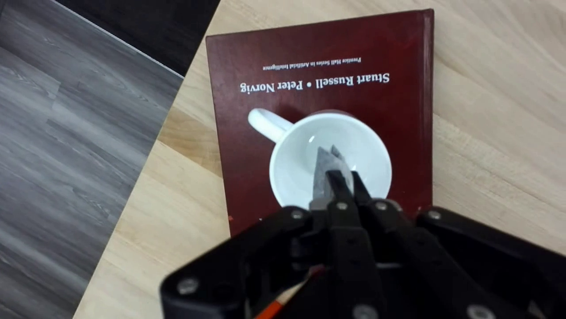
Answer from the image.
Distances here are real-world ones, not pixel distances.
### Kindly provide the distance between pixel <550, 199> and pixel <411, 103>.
Around 17.5 cm.

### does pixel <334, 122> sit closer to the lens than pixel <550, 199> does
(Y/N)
Y.

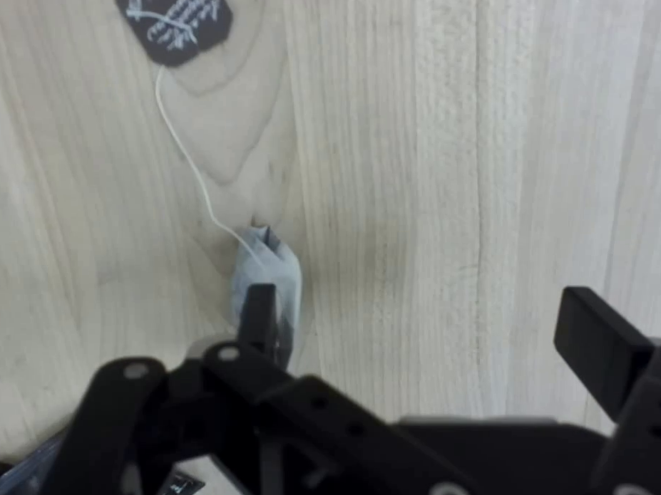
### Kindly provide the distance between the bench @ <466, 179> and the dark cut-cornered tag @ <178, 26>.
Around 11.0 cm.

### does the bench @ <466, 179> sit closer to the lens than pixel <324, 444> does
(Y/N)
N.

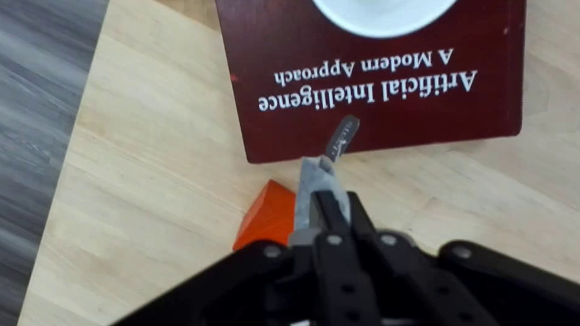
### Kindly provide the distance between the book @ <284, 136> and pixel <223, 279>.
Around 23.7 cm.

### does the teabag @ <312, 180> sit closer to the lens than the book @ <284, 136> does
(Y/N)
Y.

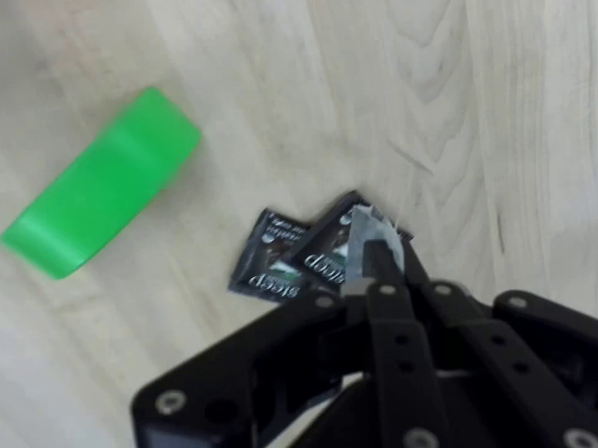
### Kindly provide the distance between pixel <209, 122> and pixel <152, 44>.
Around 5.3 cm.

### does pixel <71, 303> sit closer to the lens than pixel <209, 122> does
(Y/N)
N.

